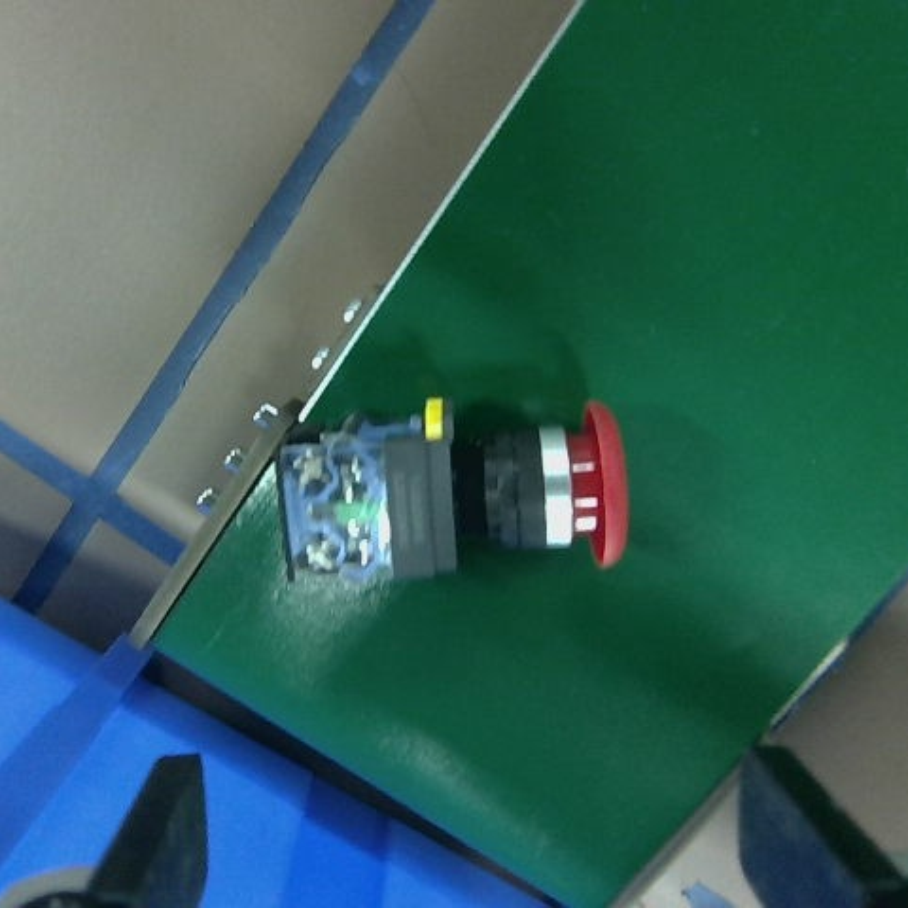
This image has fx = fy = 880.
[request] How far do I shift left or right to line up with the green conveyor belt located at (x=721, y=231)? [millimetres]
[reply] 64 millimetres to the right or so.
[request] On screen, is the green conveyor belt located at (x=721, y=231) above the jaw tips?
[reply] Yes.
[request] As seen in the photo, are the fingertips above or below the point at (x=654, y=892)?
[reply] The fingertips appear above the point at (x=654, y=892) in the photo.
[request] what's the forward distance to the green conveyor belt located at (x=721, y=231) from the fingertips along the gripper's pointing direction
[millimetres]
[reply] Approximately 60 millimetres.
